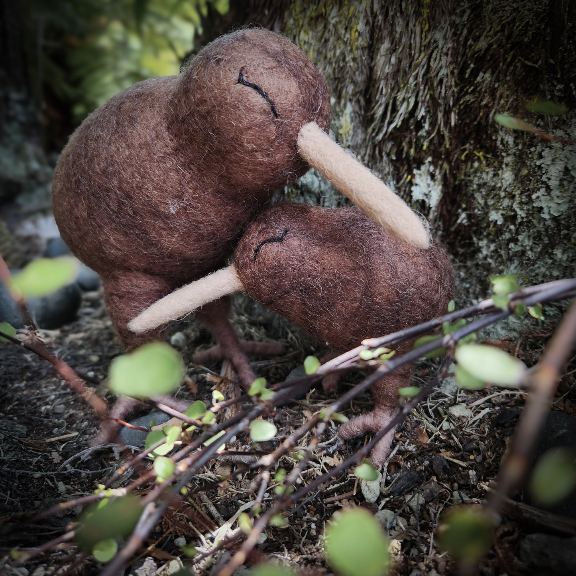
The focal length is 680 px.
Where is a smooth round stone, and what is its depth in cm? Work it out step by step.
Position in the image: (56, 307)
Endpoints: (14, 327), (81, 294)
Size in pixels = √((81 - 14)² + (327 - 294)²) = 75 px
Actual size ≈ 3.0 cm
Distance from the camera = focal length × actual size / size in pixels = 680 × 3.0 / 75 = 27.2 cm
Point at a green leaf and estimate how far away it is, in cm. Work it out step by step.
Position in the image: (147, 371)
Endpoints: (109, 379), (183, 363)
Size in pixels = √((183 - 109)² + (379 - 363)²) = 76 px
Actual size ≈ 1.6 cm
Distance from the camera = focal length × actual size / size in pixels = 680 × 1.6 / 76 = 14.3 cm
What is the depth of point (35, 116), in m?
0.387
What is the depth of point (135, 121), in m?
0.190
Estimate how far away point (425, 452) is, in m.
0.196
